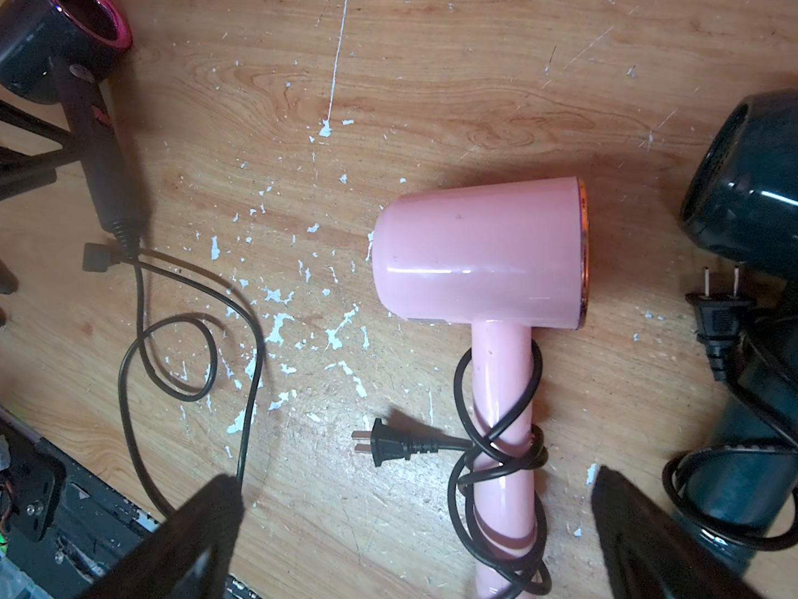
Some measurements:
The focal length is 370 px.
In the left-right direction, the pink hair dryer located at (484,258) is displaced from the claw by 3.1 centimeters right.
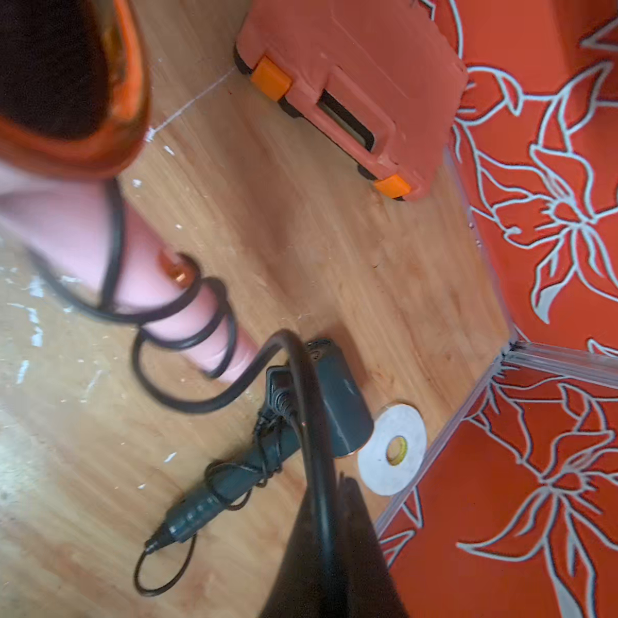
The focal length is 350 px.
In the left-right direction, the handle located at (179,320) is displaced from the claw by 7.6 centimeters left.
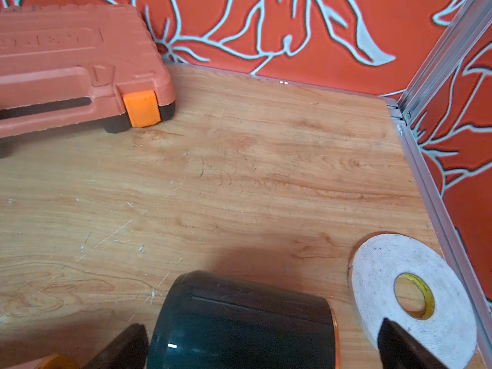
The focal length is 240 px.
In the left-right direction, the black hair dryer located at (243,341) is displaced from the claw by 1.3 centimeters left.
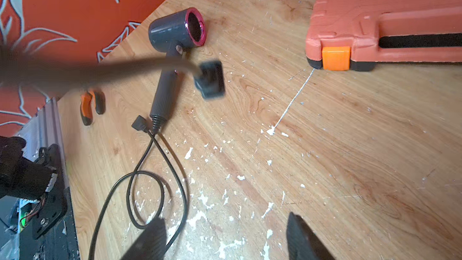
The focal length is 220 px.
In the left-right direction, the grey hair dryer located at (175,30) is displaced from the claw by 11.1 centimeters left.
